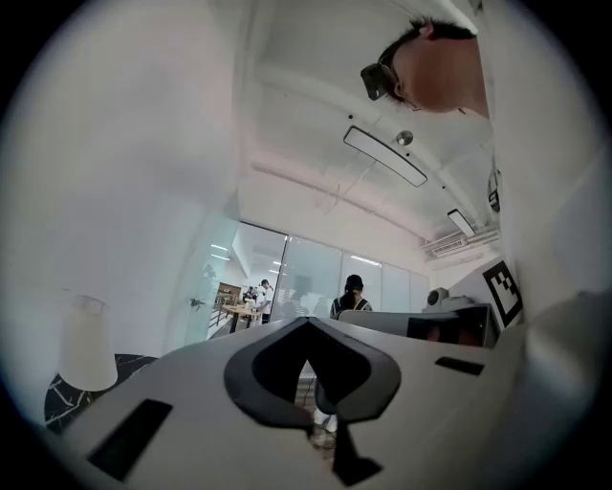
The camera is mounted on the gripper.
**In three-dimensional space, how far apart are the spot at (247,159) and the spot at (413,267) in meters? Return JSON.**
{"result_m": 4.53}

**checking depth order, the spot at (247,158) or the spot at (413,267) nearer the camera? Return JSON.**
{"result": "spot at (247,158)"}

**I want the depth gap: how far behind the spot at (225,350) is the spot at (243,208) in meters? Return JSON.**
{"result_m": 2.38}

